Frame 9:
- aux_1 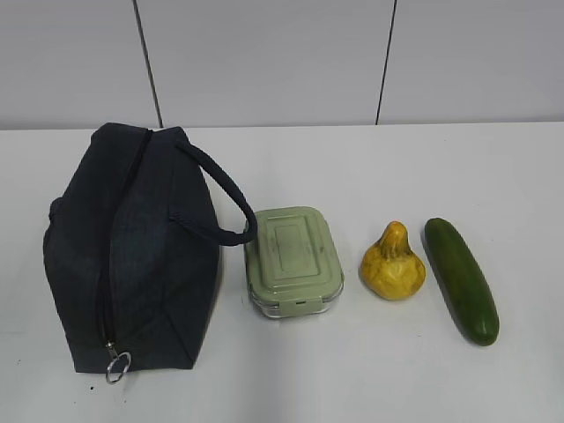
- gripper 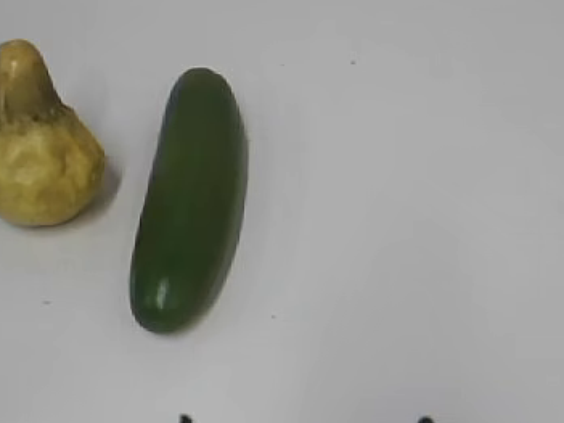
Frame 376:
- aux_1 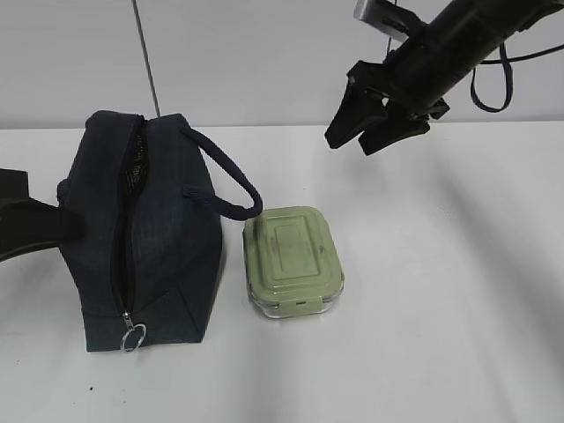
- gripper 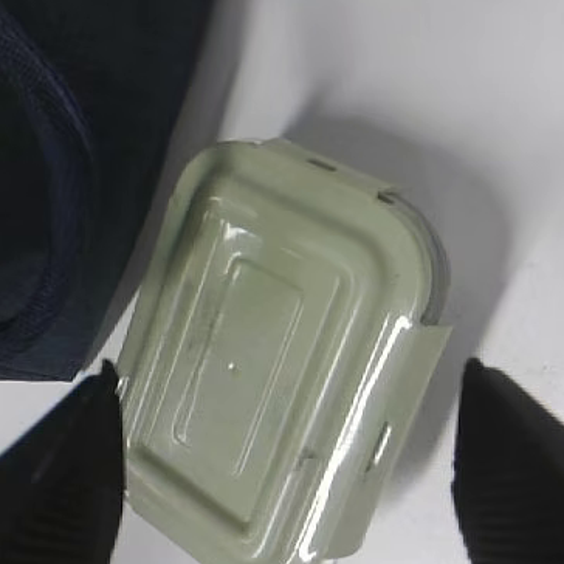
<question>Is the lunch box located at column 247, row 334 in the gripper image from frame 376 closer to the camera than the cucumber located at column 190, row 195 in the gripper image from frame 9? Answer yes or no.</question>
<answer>yes</answer>
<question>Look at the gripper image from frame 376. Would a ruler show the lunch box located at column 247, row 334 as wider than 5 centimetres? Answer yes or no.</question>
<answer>yes</answer>
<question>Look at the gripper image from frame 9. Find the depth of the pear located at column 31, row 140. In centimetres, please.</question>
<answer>39.1</answer>
